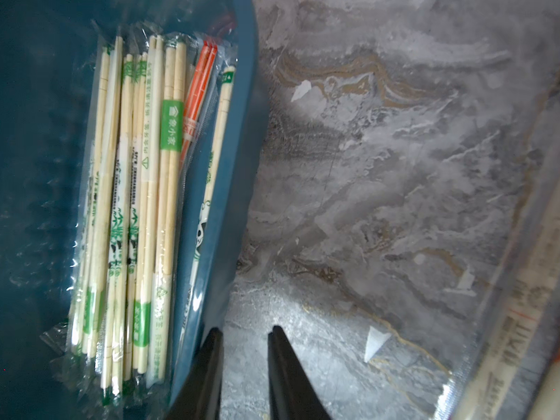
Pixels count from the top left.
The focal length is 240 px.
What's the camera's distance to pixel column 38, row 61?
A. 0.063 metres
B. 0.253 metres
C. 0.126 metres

C.

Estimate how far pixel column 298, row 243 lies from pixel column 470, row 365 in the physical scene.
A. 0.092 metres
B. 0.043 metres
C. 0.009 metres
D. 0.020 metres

A.

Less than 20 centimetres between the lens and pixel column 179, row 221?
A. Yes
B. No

A.

